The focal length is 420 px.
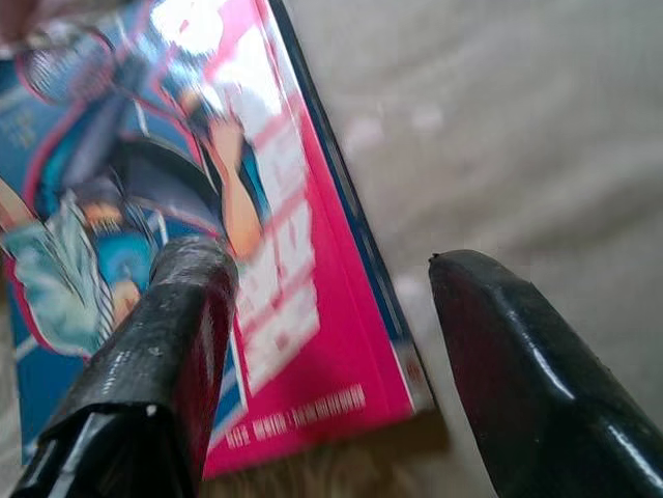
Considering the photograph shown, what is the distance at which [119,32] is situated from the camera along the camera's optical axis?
7.45 inches

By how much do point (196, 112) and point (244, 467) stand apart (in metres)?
0.131

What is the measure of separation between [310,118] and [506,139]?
0.065 metres

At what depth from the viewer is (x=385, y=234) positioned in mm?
124

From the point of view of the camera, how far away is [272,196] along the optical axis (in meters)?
0.140

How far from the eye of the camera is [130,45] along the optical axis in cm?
18.5

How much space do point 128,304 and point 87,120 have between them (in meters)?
0.088

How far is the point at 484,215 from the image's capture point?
0.113 metres

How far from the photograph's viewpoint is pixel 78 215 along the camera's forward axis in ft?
0.556

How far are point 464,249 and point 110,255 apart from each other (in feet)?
0.428

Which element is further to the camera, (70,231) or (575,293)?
(70,231)

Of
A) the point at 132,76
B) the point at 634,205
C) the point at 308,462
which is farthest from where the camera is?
the point at 132,76

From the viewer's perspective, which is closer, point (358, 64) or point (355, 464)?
point (355, 464)

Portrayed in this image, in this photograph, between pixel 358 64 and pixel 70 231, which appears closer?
pixel 358 64

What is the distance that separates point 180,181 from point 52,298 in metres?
0.070

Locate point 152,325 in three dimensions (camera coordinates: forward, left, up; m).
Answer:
(0.061, 0.026, -0.012)

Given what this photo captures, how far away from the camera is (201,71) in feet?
0.549

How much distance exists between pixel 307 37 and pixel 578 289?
0.416 feet

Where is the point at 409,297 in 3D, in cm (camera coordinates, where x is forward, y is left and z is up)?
(11.7, -2.3, -1.5)

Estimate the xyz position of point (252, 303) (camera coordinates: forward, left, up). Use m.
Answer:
(0.134, 0.024, -0.019)

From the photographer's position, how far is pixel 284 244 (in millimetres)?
134

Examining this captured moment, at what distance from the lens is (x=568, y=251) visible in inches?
4.02

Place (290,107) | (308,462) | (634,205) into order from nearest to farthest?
(634,205)
(308,462)
(290,107)
